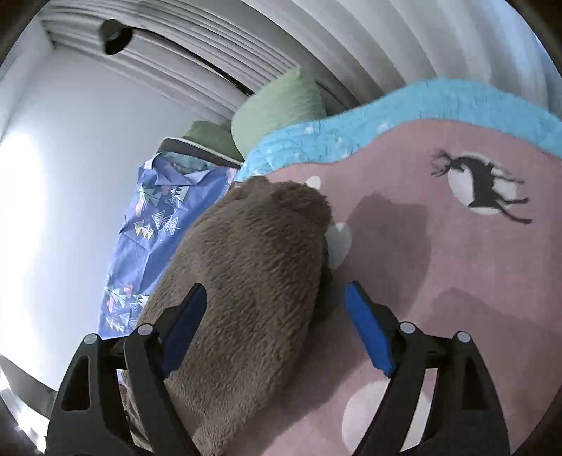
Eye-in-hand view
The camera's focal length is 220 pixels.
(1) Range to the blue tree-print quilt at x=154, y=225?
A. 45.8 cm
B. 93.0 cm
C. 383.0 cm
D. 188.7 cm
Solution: B
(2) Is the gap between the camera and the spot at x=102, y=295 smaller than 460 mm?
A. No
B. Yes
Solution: A
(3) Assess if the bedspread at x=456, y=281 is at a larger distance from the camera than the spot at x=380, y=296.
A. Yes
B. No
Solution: B
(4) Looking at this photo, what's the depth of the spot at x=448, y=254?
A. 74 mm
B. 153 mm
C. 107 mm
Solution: B
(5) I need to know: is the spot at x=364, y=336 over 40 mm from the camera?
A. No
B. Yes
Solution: B
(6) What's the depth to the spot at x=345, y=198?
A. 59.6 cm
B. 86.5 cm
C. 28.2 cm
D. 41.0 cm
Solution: C
